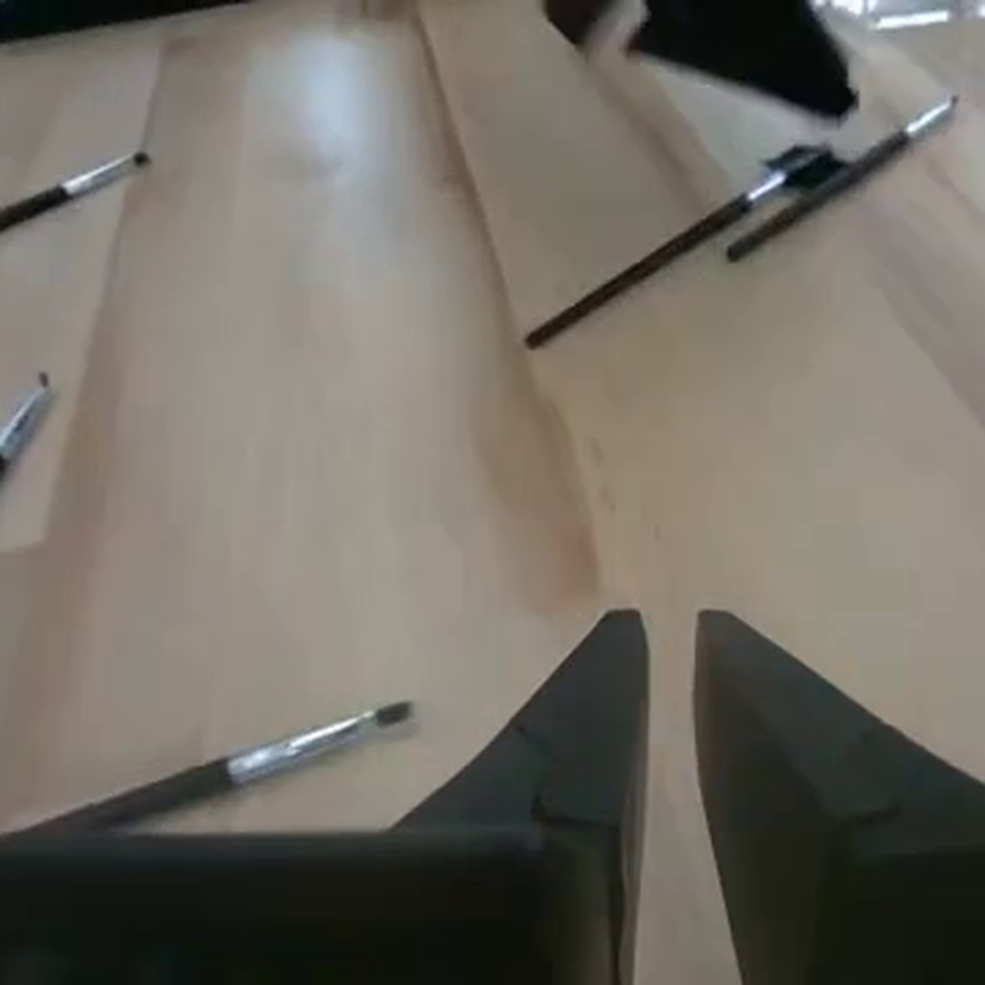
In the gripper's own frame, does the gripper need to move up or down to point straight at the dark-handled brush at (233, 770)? down
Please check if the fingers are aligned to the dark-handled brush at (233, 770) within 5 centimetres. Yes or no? no
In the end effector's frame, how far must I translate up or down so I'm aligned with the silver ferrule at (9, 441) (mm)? down: 21 millimetres
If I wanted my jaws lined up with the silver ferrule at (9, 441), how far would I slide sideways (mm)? left: 183 millimetres
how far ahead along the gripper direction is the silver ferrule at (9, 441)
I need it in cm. 15.5 centimetres
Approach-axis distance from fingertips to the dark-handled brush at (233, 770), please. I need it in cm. 5.9 centimetres
